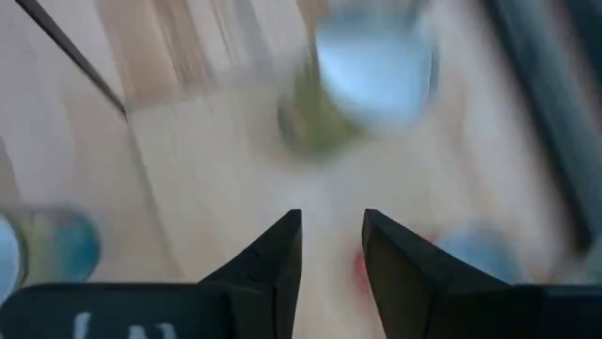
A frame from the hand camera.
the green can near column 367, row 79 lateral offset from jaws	right: 1.8 centimeters
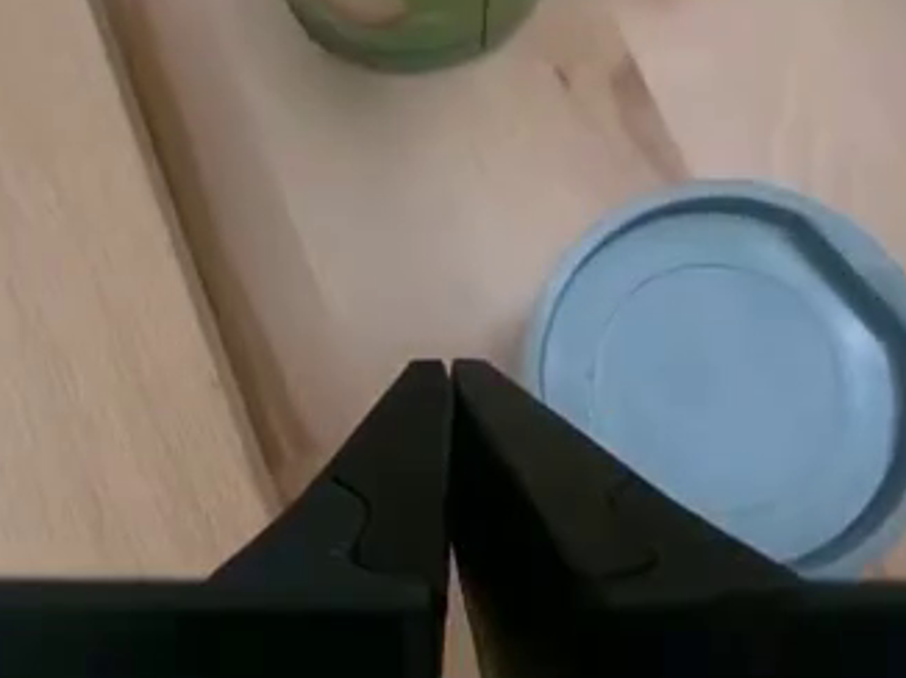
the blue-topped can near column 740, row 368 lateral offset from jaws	right: 5.3 centimeters
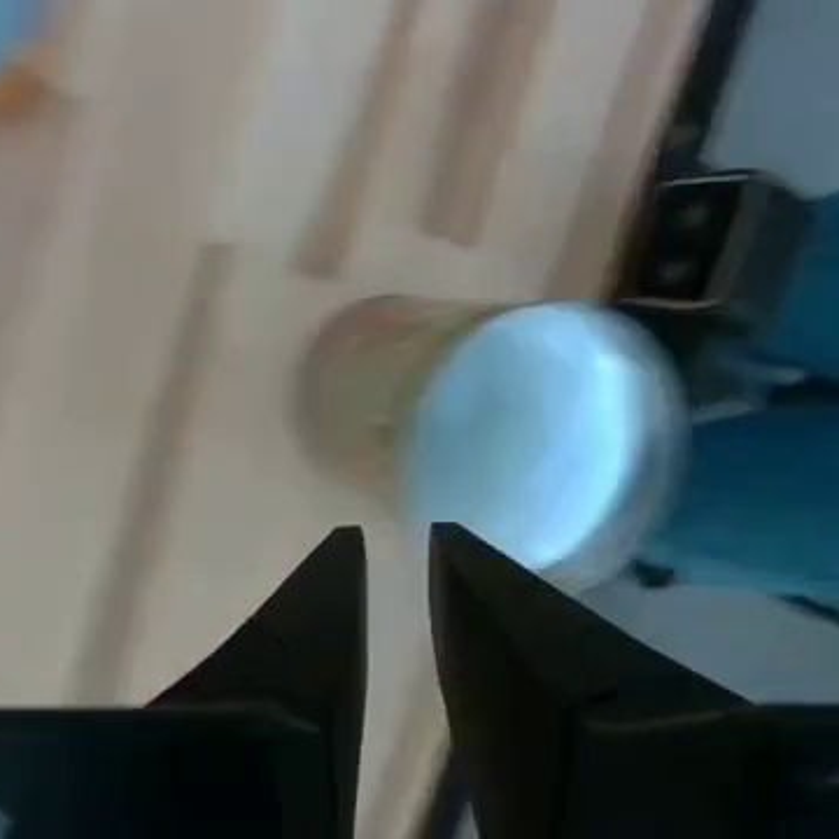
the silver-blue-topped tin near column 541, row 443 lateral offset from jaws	right: 3.5 centimeters
